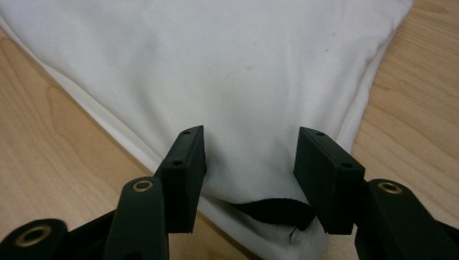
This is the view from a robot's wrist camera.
Q: Determine the vector, in cm, from the camera's origin to the black strip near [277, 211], with components along x right, y down, z forward.
A: 1.8, 3.0, 8.6
